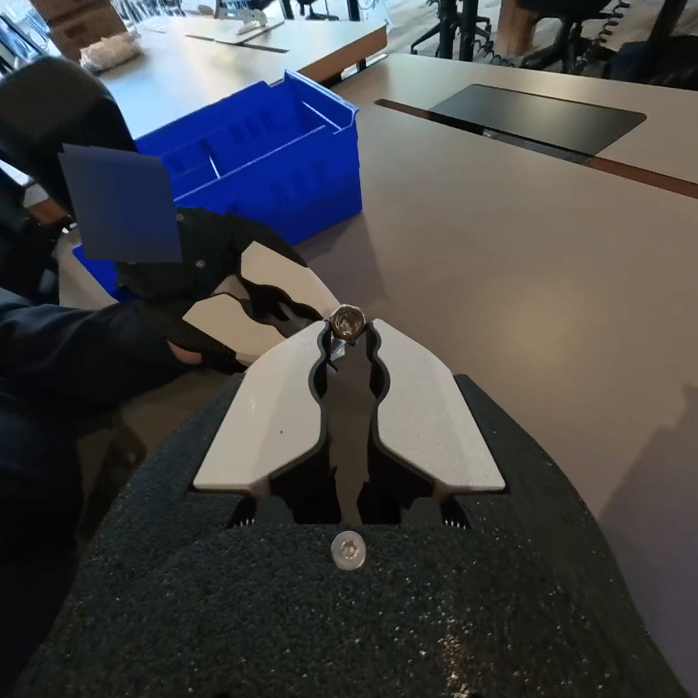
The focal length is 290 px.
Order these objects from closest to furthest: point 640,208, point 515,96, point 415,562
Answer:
point 415,562 < point 640,208 < point 515,96

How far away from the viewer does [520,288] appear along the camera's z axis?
248 mm

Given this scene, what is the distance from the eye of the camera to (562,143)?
1.106 feet

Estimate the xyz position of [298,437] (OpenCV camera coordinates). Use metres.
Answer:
(-0.012, 0.022, 0.072)

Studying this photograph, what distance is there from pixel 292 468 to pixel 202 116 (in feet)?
1.605

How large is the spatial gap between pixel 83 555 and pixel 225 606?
0.267m

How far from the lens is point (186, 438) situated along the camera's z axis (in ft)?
0.238

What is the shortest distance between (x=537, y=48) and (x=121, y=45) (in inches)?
104.10

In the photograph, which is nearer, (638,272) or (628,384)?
(628,384)

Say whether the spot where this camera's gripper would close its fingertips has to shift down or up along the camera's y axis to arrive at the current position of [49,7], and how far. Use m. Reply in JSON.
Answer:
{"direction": "up", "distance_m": 1.396}

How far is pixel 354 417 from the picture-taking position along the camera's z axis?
0.724 ft

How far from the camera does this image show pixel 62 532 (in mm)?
192

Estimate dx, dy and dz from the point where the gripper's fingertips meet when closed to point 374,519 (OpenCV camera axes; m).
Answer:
(0.016, 0.117, 0.040)

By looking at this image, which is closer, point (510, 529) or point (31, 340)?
point (510, 529)

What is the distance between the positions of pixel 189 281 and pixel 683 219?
392 millimetres

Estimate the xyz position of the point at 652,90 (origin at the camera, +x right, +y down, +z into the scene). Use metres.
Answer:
(0.366, -0.311, 0.353)

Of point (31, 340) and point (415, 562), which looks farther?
point (31, 340)

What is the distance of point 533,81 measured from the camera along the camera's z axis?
42.9cm

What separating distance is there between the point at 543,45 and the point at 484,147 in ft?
9.453

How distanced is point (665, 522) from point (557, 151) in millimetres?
374

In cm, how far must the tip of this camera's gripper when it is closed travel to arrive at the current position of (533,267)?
20.7

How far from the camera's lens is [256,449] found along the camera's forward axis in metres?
0.070

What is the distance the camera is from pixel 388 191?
366 mm

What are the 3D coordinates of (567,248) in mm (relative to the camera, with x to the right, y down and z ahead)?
(193, -89, 259)

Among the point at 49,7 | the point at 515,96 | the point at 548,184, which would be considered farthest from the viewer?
the point at 49,7

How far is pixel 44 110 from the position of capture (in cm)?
10.8

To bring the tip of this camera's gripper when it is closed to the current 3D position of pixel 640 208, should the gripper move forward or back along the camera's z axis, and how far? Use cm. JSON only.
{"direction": "forward", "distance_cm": 12.2}
